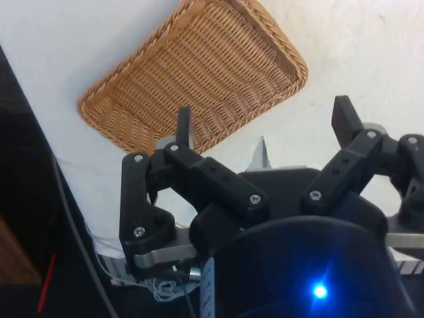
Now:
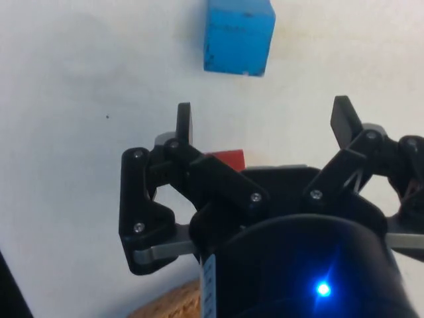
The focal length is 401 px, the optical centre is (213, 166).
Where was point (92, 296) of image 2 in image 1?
[73, 55]
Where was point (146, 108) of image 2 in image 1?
out of view
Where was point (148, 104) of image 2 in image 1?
out of view
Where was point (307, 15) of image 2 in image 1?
out of view
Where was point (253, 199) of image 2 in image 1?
moved
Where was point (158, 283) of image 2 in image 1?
[134, 37]
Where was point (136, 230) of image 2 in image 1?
moved
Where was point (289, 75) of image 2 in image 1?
out of view
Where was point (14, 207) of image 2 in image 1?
out of view
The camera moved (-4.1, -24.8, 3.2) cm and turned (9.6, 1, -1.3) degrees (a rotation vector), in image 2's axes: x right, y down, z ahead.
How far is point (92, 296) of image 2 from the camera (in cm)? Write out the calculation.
In image 1: (73, 55)
Lens distortion: small
Corrected for the turn = (73, 55) rotated by (-9.6, -1, 1.3) degrees = (71, 121)
Parallax in y = 121 - 296 = -175 px
Pixels from centre = 121 - 166 = -45 px
Depth = (focal length × move down - pixels from centre × move ahead) / parallax = (401 × (-24.8) - (-45) × 3.2) / (-175) = (-9944.8 - (-144)) / (-175) = -9800.8 / (-175) = 56.0 cm
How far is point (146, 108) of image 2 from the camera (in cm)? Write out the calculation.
In image 1: out of view, so can't triangulate
Depth by eye ≈ 40.0 cm
